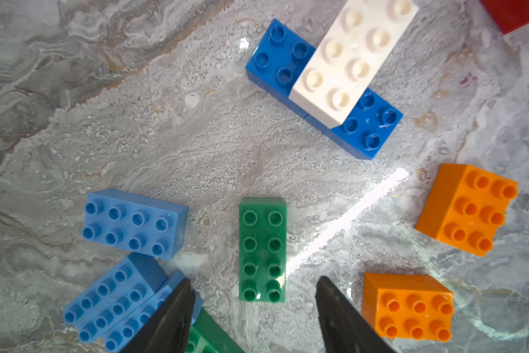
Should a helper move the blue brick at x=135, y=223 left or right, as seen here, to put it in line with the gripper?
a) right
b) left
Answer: a)
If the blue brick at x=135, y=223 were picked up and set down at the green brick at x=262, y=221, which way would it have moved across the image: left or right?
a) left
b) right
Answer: b)
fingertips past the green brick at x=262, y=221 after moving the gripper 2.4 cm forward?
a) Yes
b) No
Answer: b)
